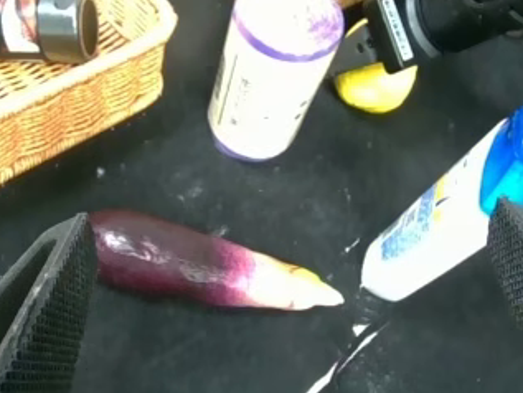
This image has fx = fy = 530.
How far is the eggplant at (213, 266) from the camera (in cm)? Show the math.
Real size ~ 3.9 cm
Edge pixels: (205, 302), (221, 238)
Size in the image = sqrt((221 - 205)**2 + (302 - 238)**2) = 66 px
Distance = focal length * real size / size in the image = 530 * 3.9 / 66 = 31.3 cm
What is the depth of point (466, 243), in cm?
27.4
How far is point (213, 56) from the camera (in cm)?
42.3
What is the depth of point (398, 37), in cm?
34.3
